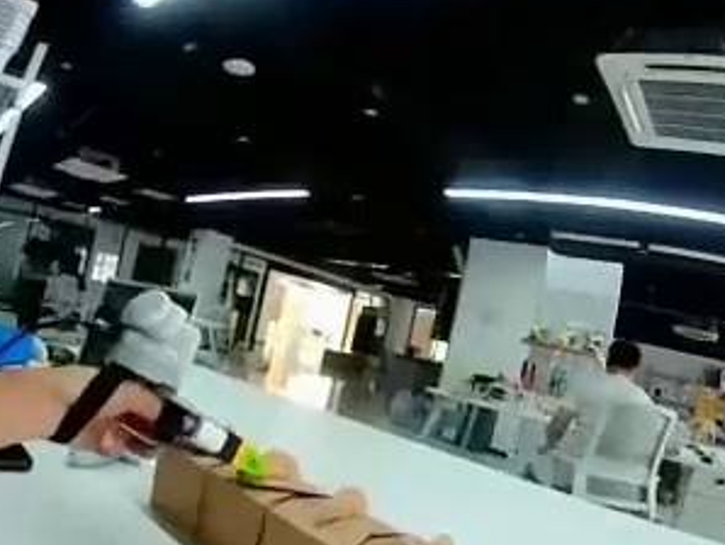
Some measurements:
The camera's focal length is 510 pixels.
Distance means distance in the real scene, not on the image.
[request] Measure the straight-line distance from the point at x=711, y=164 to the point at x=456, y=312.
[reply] 10.6 feet
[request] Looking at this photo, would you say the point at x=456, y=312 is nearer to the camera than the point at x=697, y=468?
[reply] no
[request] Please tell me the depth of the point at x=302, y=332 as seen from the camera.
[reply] 16.8 feet
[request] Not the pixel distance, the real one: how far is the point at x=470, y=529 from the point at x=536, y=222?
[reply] 15.6 feet
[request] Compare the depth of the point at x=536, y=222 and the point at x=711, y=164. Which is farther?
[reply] the point at x=536, y=222
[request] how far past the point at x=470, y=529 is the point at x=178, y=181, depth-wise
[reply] 15.3 feet
